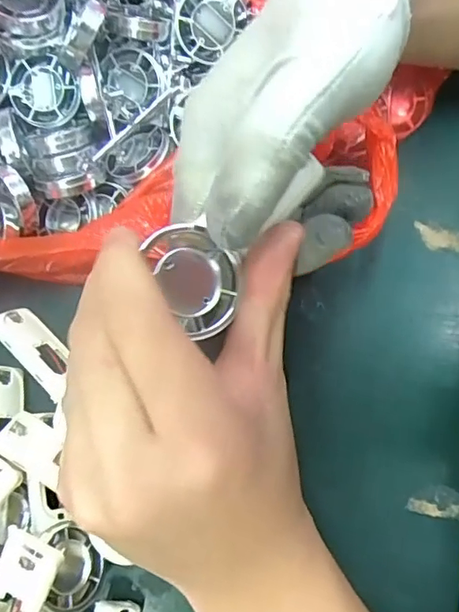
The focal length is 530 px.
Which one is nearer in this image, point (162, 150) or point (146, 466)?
point (146, 466)

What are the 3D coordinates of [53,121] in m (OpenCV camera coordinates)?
(-0.098, -0.103, 0.295)

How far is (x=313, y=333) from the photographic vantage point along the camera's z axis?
0.972ft

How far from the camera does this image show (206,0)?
269mm

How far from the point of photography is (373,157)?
0.262m

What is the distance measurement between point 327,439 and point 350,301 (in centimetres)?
7.8

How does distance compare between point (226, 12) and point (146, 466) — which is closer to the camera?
point (146, 466)

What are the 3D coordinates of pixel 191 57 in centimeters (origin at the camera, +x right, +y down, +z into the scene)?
(-2.1, -13.5, 28.5)

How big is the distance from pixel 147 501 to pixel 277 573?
0.067m

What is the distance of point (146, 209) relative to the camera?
10.53 inches

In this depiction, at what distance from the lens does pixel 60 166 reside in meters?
0.284

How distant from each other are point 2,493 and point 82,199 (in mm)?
150

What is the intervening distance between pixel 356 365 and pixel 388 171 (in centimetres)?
10.9

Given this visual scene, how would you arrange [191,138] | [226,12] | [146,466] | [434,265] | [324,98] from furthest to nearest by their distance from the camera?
[434,265] → [226,12] → [191,138] → [324,98] → [146,466]

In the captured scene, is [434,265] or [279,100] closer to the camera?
[279,100]

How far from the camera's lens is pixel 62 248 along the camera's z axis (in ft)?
0.870

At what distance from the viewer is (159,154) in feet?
0.934

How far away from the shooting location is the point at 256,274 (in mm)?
177

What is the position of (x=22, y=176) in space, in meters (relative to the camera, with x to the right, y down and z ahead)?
(-0.111, -0.070, 0.285)

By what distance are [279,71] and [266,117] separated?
0.051ft

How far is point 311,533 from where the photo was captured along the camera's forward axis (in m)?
0.195

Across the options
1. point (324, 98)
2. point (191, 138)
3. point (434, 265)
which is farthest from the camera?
point (434, 265)

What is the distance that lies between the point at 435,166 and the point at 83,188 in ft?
0.673
